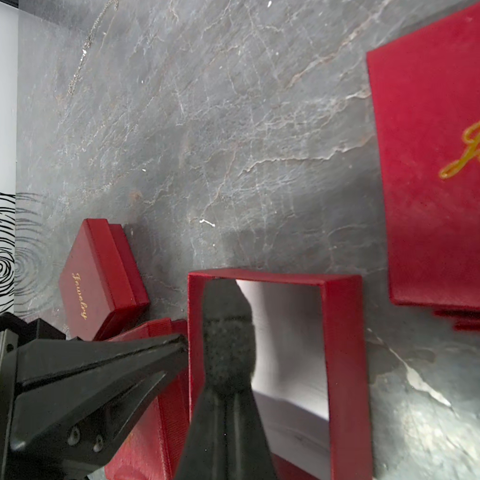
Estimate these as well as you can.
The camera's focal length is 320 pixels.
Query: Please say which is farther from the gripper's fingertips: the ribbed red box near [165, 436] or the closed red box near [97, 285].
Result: The closed red box.
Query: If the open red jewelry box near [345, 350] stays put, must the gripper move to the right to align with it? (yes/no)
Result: Yes.
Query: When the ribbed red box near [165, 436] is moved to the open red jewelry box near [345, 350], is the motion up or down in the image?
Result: Up.
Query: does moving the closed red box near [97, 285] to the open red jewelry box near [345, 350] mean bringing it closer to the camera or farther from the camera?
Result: Closer.
